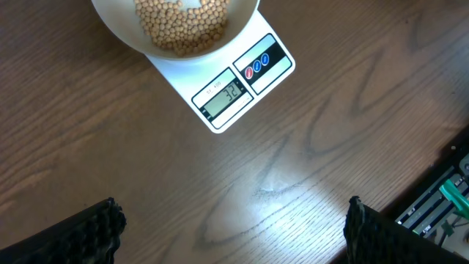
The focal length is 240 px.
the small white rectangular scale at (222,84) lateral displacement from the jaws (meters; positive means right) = -0.018
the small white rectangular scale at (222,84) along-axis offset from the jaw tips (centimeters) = 24.2
